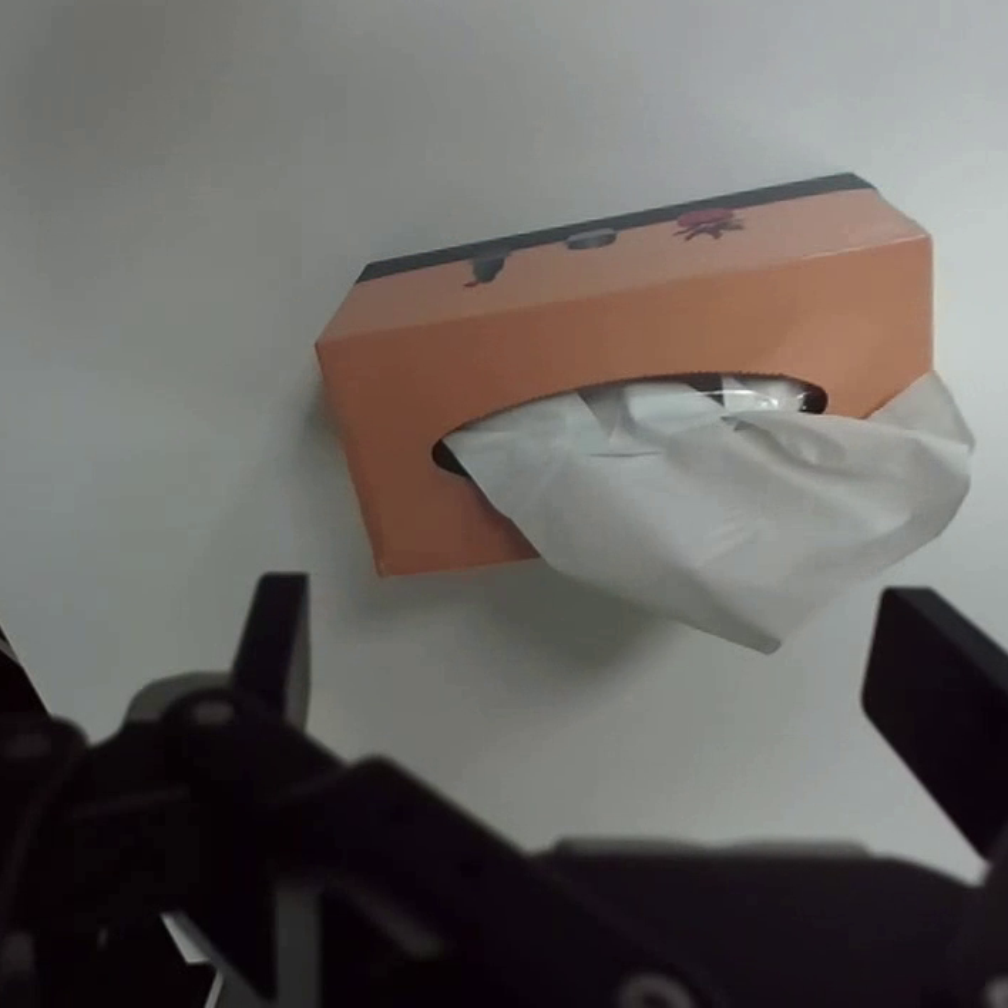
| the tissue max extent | 162 millimetres |
